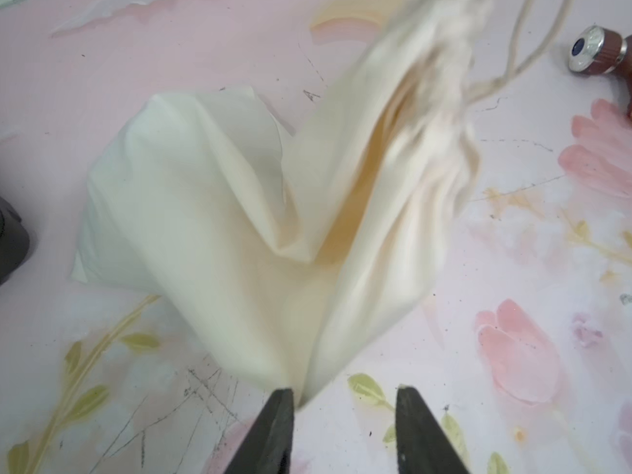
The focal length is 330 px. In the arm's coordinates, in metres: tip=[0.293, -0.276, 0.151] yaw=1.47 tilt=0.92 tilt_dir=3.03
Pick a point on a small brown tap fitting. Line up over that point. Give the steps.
Small brown tap fitting: pixel (601, 52)
Where the gripper would land: (342, 396)
Gap right in the image: about 0.247 m
Gap up in the image: about 0.274 m
Image right, in the arm's axes = (cos(yaw), sin(yaw)) = (cos(1.47), sin(1.47)) = (0.101, 0.995)
Image up, in the arm's axes = (-sin(yaw), cos(yaw)) = (-0.995, 0.101)
Move = gap right * image right + gap up * image up = 0.247 * (0.101, 0.995) + 0.274 * (-0.995, 0.101) = (-0.248, 0.273) m
Goal = tip + move = (0.293, -0.276) + (-0.248, 0.273) = (0.045, -0.003) m
Length of the move = sqrt((-0.248)^2 + 0.273^2) = 0.369 m
Lined up before the move (within 0.02 m)? 0.369 >= 0.02, so no
